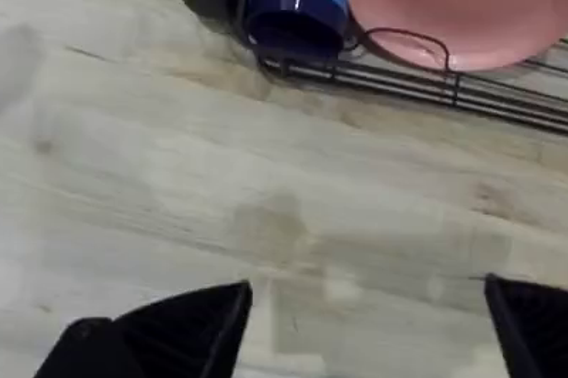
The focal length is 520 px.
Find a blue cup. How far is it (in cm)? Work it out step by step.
Location: (296, 26)
Opposite edges: (244, 27), (345, 27)
Apparent size = 345 - 244 = 101 px
Actual size ≈ 7.6 cm
Distance = focal length · actual size / apparent size = 520 · 7.6 / 101 = 39.1 cm
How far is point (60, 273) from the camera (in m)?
0.425
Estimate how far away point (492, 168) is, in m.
0.469
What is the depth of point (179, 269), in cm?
43.6
